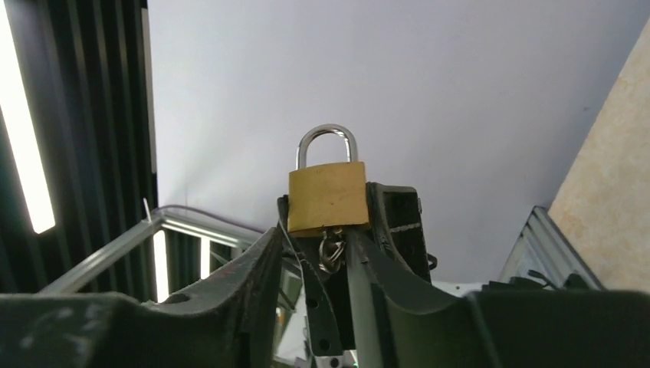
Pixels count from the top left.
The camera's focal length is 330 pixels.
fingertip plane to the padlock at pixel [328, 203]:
9 mm
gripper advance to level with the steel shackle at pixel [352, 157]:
37 mm
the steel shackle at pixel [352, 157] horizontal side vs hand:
right
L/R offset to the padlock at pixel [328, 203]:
right 5 mm
